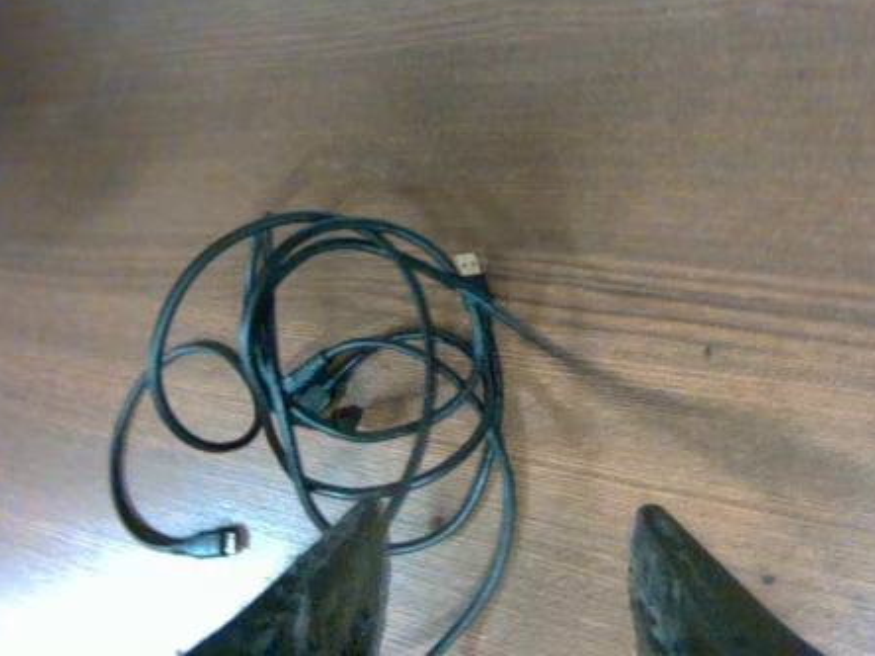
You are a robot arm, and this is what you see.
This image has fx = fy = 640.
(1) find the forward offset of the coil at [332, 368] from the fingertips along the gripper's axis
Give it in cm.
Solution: 24.8 centimetres more.
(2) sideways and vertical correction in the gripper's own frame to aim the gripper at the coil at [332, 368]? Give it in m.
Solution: You'd move 0.106 metres left and 0.120 metres down.
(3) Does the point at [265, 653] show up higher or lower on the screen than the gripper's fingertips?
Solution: In the picture, the point at [265, 653] appears lower than the gripper's fingertips.
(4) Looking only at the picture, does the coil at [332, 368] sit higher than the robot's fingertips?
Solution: Yes.
